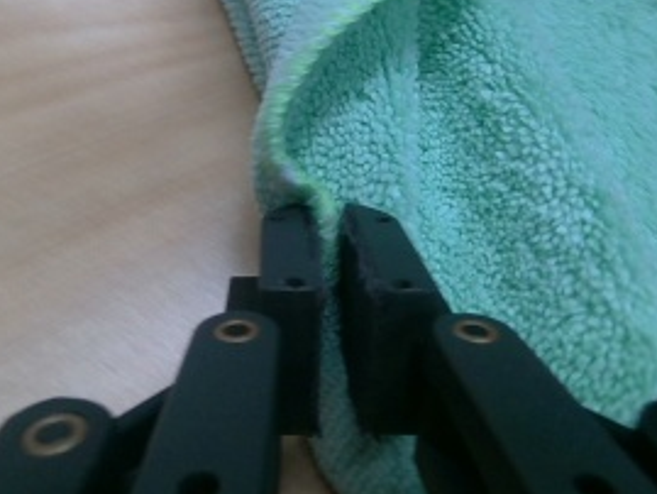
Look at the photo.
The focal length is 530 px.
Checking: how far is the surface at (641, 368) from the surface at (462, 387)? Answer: 2.2 in
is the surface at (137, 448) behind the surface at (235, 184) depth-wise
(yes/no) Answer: no
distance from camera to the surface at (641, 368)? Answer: 4.0 in
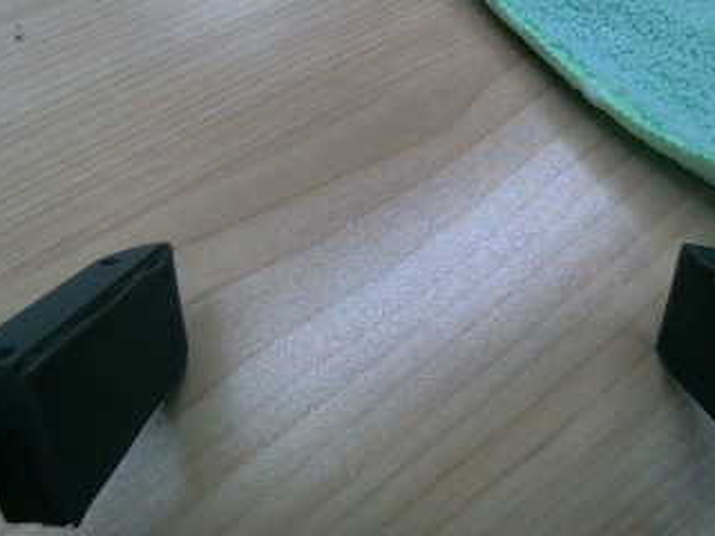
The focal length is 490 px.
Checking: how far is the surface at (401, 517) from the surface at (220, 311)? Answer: 2.1 in
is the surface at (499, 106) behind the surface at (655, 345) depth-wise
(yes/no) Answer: yes
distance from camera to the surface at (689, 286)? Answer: 2.9 in
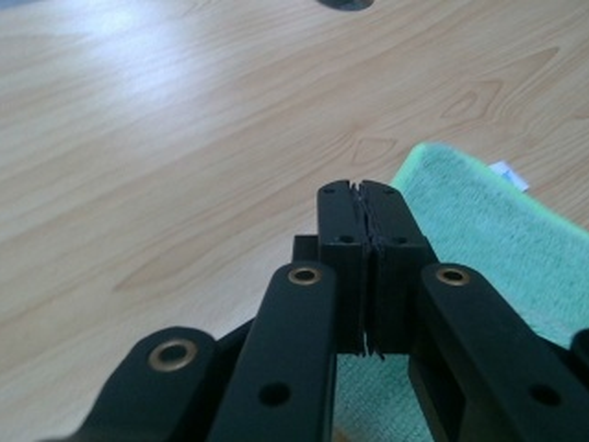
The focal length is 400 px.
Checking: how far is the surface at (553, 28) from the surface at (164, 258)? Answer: 12.6 in
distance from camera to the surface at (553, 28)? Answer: 11.3 in
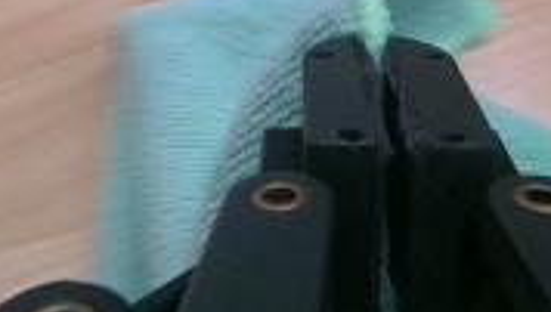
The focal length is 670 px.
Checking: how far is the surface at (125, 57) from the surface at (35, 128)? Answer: 1.4 in
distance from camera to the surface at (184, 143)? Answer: 8.0 in
